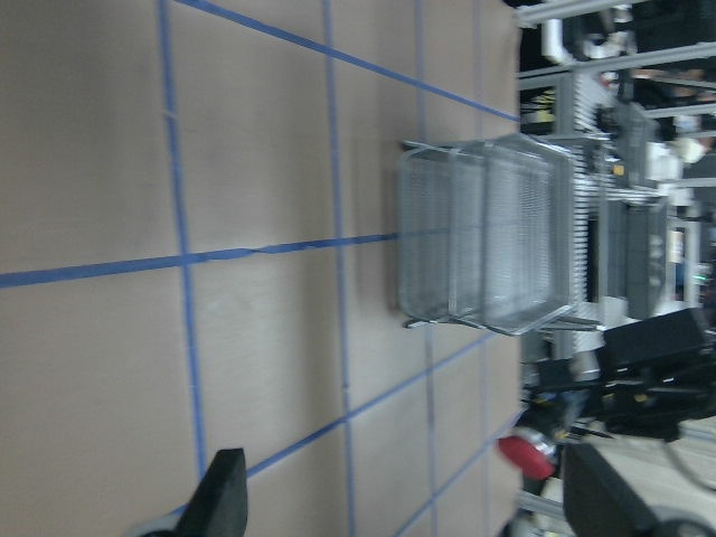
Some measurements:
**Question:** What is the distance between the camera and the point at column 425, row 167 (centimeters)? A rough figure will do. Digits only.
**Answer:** 80

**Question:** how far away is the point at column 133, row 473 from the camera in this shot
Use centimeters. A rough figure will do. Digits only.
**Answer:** 46

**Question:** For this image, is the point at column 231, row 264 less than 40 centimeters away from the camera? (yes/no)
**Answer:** No.

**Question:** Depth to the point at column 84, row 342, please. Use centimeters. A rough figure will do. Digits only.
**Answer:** 42

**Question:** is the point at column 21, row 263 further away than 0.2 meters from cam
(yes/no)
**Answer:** Yes.

